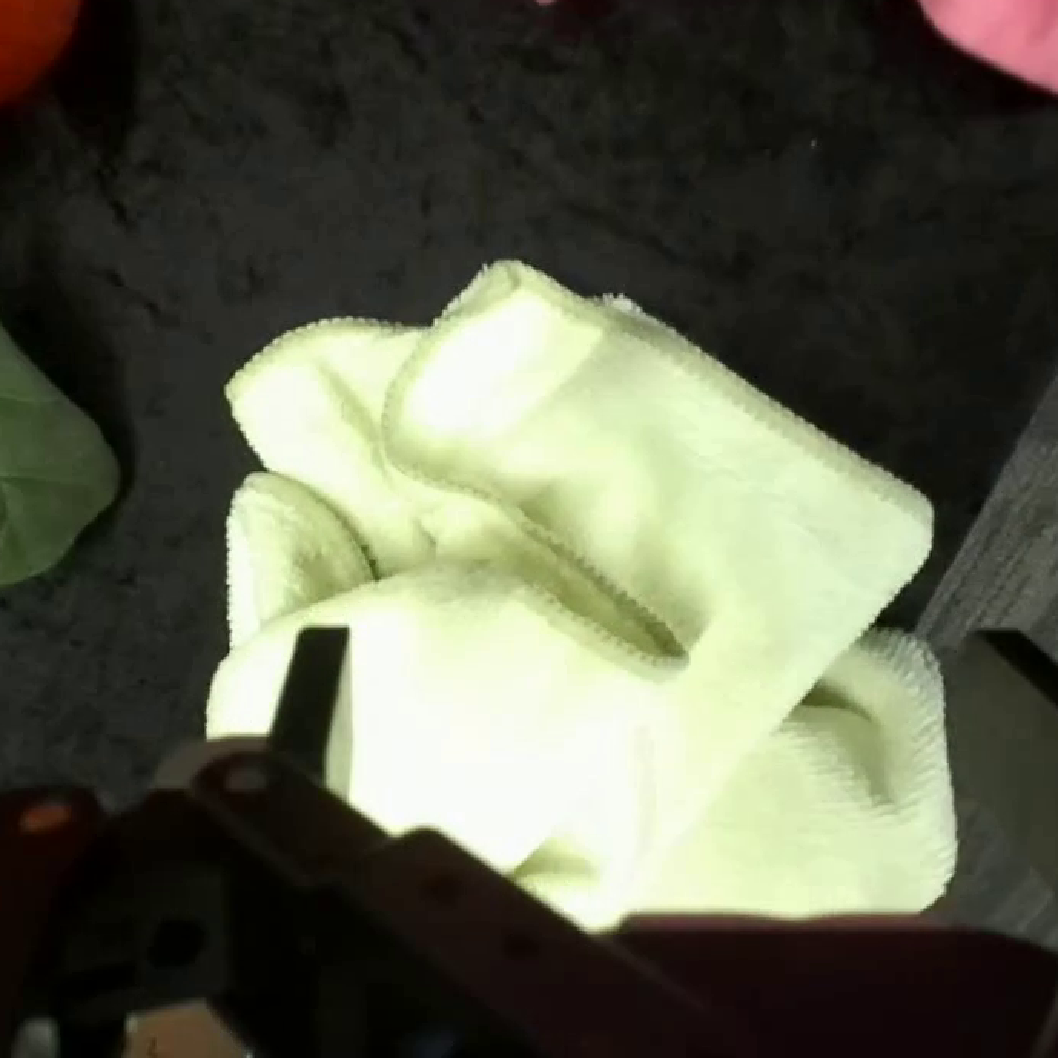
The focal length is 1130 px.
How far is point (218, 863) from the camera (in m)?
0.109
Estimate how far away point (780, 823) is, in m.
0.261
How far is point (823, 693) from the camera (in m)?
0.276
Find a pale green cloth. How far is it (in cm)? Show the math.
Position in the image: (607, 556)
Edge pixels: (228, 610), (909, 576)
Span in pixels = √((909 - 228)² + (610 - 576)²) = 682 px
Physical span ≈ 16.5 cm
Distance from the camera = focal length × physical span / span in pixels = 1130 × 16.5 / 682 = 27.3 cm
